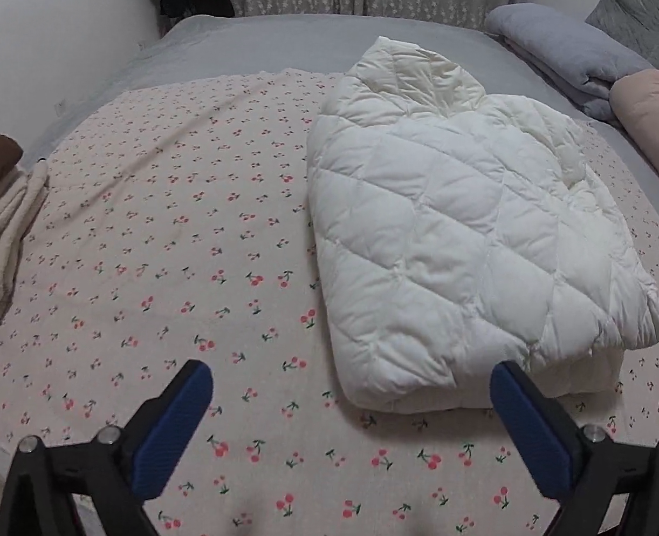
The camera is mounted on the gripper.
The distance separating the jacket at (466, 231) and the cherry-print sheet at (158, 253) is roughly 28.1 centimetres.
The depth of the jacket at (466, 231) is 18.3 centimetres.
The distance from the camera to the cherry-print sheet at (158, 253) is 30.5 centimetres.
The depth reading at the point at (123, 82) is 70.0 centimetres.
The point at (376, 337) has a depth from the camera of 18.4 centimetres.
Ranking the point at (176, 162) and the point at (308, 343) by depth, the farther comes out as the point at (176, 162).
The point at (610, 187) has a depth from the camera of 38.7 centimetres.
